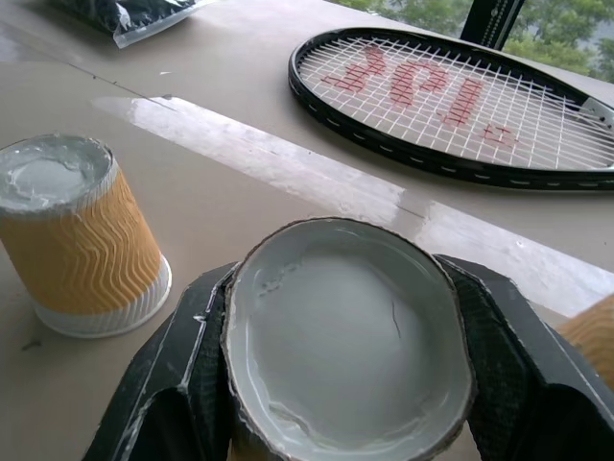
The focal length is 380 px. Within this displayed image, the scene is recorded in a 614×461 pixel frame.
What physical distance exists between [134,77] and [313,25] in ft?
0.81

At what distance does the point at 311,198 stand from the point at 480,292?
0.665 ft

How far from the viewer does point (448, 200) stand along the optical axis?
281 millimetres

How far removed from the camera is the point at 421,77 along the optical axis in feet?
1.29

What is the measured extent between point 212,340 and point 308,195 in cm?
21.0

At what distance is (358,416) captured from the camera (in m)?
0.07

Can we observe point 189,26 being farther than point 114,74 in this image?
Yes

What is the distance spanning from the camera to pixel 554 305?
22.6 centimetres

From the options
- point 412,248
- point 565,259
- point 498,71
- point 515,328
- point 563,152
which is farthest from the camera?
point 498,71

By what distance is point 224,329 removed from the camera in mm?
74

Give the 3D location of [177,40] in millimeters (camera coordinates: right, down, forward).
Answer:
(-143, -216, 426)

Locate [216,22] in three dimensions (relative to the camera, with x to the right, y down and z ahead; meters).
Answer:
(-0.109, -0.261, 0.472)

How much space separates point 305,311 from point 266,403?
0.02 m

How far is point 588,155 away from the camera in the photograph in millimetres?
321

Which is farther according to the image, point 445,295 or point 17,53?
point 17,53

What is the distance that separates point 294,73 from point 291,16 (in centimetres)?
20.5

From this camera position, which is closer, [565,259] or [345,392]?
[345,392]

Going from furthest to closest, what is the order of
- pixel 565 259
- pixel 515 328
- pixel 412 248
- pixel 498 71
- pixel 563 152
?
pixel 498 71 > pixel 563 152 > pixel 565 259 > pixel 412 248 > pixel 515 328

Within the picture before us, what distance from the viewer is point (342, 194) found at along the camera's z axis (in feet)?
0.91

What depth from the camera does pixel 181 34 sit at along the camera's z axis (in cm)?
43.9

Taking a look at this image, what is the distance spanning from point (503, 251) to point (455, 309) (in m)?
0.20

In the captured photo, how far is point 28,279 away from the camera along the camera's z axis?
6.62 inches

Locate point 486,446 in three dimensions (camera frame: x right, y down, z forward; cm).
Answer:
(3.4, 4.0, 7.0)
